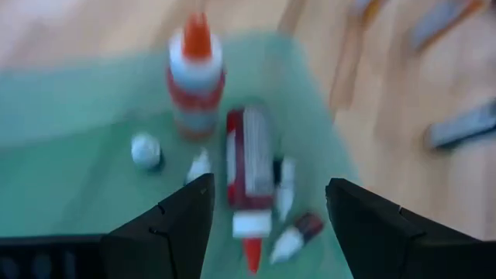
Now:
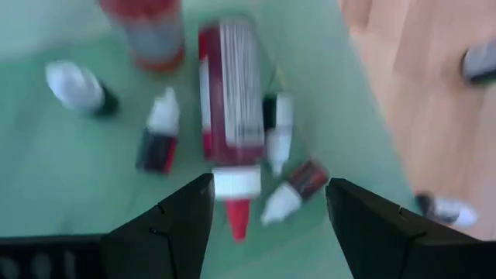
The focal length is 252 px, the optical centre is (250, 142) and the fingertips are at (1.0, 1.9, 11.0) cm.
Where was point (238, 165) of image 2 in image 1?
[253, 209]
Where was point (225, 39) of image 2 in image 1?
[247, 118]
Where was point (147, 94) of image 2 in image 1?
[187, 156]
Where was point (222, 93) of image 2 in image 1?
[243, 156]
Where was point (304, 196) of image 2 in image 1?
[305, 239]
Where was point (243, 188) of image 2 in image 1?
[257, 228]
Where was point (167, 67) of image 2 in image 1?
[204, 136]
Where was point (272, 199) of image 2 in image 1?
[279, 240]
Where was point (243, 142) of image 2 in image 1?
[258, 193]
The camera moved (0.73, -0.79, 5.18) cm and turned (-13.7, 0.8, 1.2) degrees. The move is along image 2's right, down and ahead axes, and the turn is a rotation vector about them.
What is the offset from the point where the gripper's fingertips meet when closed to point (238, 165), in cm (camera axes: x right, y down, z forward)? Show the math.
Same point in image 1: (253, 209)
Lens distortion: small
Corrected for the turn = (253, 209) rotated by (13.7, -0.8, -1.2) degrees = (250, 147)
Disparity in y = 147 - 165 = -18 px
Pixels from centre = 147 - 142 = 5 px
Depth = (focal length * move down - pixels from centre * move ahead) / disparity = (252 * (-0.79) - 5 * 5.18) / (-18) = (-199.08 - 25.9) / (-18) = -224.98 / (-18) = 12.5 cm
Right of the camera = (x - centre x) * depth / focal length = (238 - 250) * 12.5 / 252 = -0.6 cm
Down from the camera = (y - centre y) * depth / focal length = (165 - 142) * 12.5 / 252 = 1.1 cm
Offset = (right, down, depth) - fingertips = (-0.6, 1.1, 12.5) - (1.0, 1.9, 11.0) = (-1.6, -0.8, 1.5) cm
If I closed now, would that point be between the fingertips? no
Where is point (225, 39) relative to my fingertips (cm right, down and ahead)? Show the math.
Same point in image 1: (247, 118)
Lens distortion: small
Corrected for the turn = (247, 118) rotated by (13.7, -0.8, -1.2) degrees = (242, 55)
Disparity in x = 242 - 225 = 17 px
Pixels from centre = 242 - 250 = -8 px
Depth = (focal length * move right - pixels from centre * move ahead) / disparity = (252 * 0.73 - (-8) * 5.18) / 17 = (183.96 - (-41.44)) / 17 = 225.4 / 17 = 13.3 cm
Right of the camera = (x - centre x) * depth / focal length = (225 - 250) * 13.3 / 252 = -1.3 cm
Down from the camera = (y - centre y) * depth / focal length = (39 - 142) * 13.3 / 252 = -5.4 cm
Offset = (right, down, depth) - fingertips = (-1.3, -5.4, 13.3) - (1.0, 1.9, 11.0) = (-2.3, -7.3, 2.3) cm
If I closed now, would that point be between the fingertips? no
